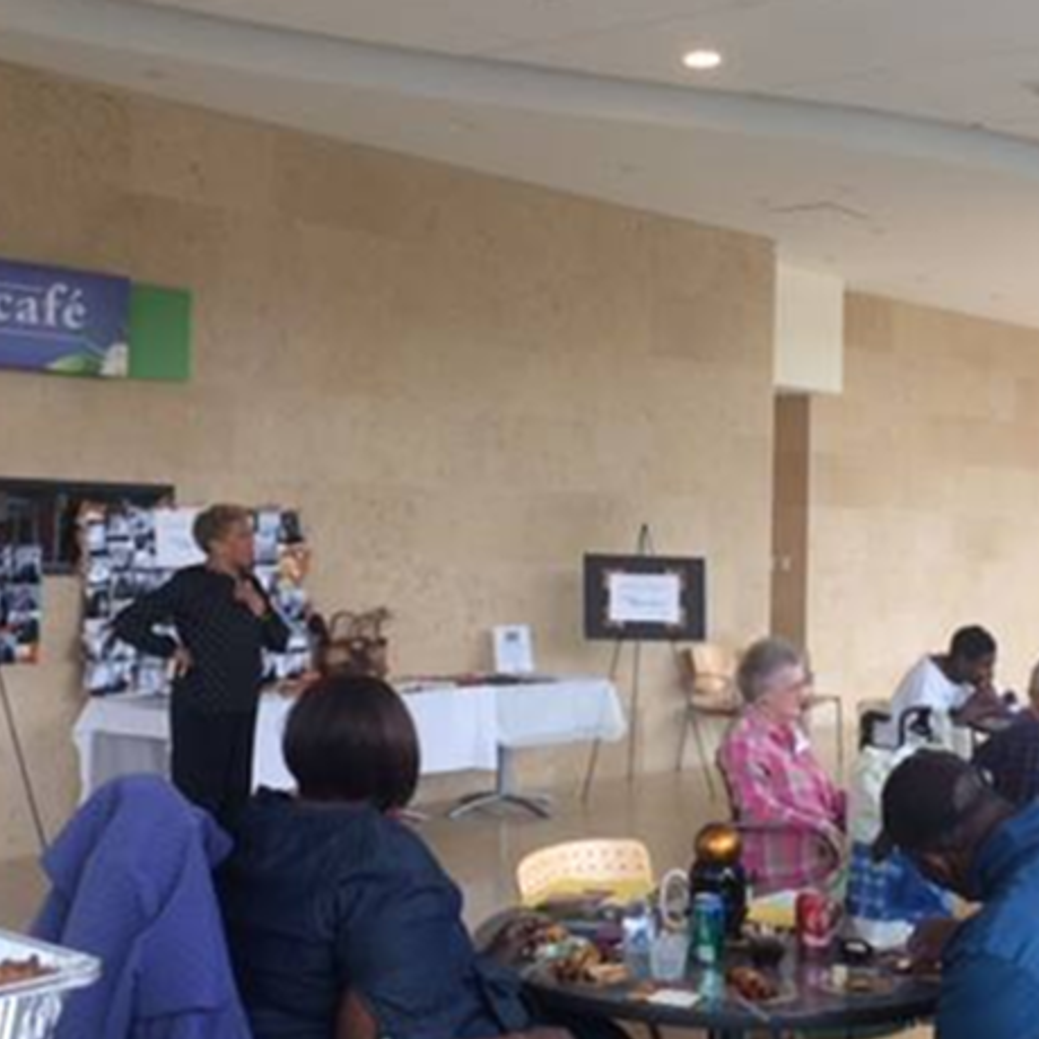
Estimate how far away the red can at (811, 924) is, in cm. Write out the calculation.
Edge pixels: (814, 888), (812, 952)
Physical span ≈ 12.2 cm
Apparent span = √((814 - 812)² + (952 - 888)²) = 64 px
Focal length ≈ 1680 px
Depth = focal length · physical span / apparent span = 1680 · 12.2 / 64 = 320.2 cm
